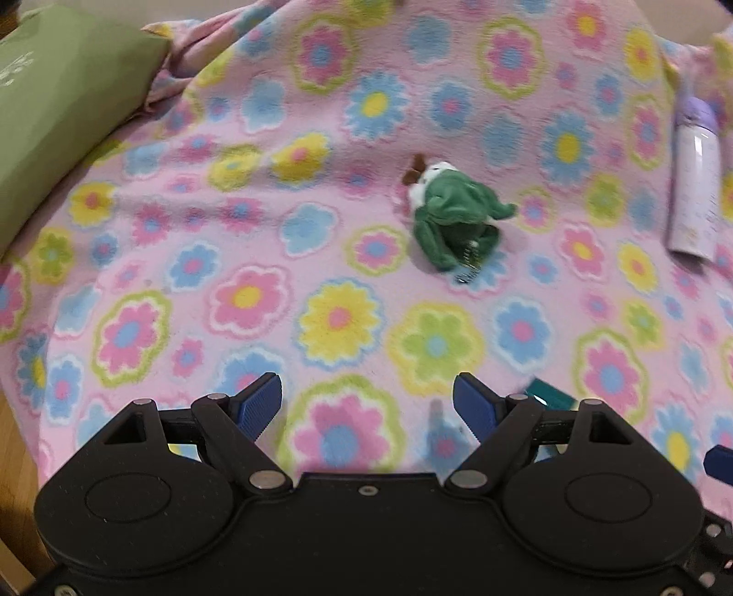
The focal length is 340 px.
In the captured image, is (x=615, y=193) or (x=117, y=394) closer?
(x=117, y=394)

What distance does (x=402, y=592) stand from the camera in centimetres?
3.5

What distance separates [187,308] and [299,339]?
89 millimetres

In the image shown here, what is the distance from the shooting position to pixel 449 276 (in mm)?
253

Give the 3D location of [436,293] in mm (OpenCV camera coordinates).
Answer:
(48, -4, 242)

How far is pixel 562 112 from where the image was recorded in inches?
9.82

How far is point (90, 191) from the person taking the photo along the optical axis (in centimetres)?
23.5

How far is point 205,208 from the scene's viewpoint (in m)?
0.268

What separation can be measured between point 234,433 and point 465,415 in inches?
3.54

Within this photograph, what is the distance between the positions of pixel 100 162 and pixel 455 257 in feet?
1.181

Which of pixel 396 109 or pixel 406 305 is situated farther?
pixel 396 109

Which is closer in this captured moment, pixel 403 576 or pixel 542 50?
pixel 403 576

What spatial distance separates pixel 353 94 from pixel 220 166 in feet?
0.475

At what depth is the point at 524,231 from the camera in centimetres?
28.5

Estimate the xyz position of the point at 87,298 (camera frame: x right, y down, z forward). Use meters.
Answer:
(-0.239, 0.000, 0.216)

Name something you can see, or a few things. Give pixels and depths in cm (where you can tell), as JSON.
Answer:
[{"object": "flowered blanket", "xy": [206, 257], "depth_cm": 25.4}, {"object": "small ball chain", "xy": [469, 266]}, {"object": "green plush toy", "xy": [453, 216], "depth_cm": 21.9}, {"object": "green cushion", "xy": [59, 115]}, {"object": "purple bottle", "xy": [693, 179]}]

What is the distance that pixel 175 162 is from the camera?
28.3cm

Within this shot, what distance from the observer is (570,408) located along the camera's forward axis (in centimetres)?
15.5
